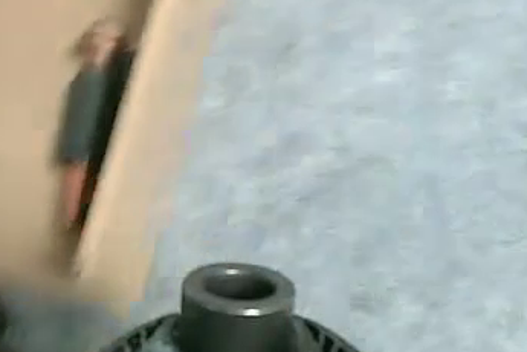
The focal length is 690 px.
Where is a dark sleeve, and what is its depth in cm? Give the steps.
Pixel: (87, 89)
Opposite edges: (72, 160), (90, 70)
Size in pixels = √((90 − 72)² + (160 − 70)²) = 92 px
True size ≈ 3.4 cm
Distance from the camera = focal length × true size ÷ size in pixels = 690 × 3.4 ÷ 92 = 25.5 cm
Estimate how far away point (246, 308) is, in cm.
10.7
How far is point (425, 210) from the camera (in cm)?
23.7
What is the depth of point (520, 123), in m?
0.243
